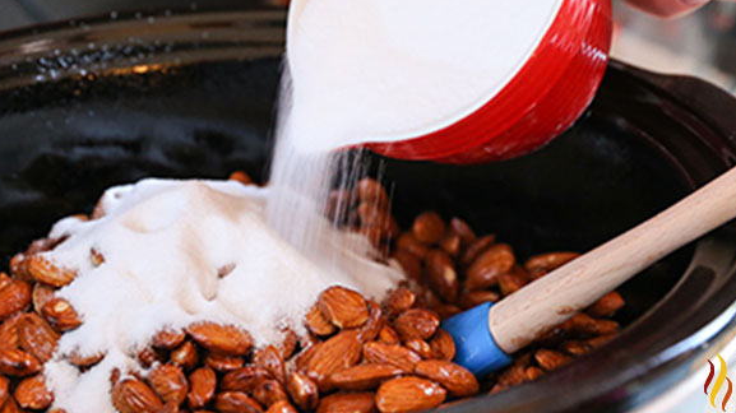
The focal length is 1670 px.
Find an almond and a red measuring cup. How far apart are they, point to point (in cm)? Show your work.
Almond: pixel (364, 376), depth ≈ 52.0 cm
Red measuring cup: pixel (570, 8), depth ≈ 54.0 cm
Offset across the image ≈ 13.3 cm
Depth offset = 54.0 − 52.0 = 2.0 cm
Distance = √(offset across the image² + depth offset²) = √(13.3² + 2.0²) = 13.4 cm
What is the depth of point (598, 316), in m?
0.567
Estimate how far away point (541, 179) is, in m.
0.621
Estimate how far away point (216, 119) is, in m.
0.643
